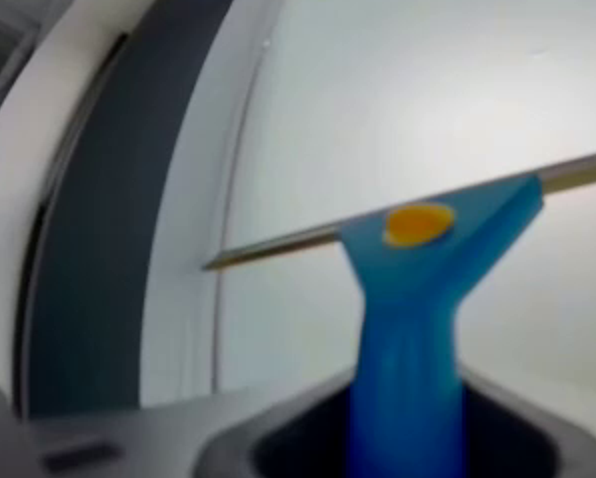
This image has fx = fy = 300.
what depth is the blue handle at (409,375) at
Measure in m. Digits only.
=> 0.075
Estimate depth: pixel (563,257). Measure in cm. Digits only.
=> 8.3
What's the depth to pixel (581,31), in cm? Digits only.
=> 8.7
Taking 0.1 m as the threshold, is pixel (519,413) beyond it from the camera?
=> No.
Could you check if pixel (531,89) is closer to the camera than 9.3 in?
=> Yes.
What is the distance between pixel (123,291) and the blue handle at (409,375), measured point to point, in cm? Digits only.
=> 17.8
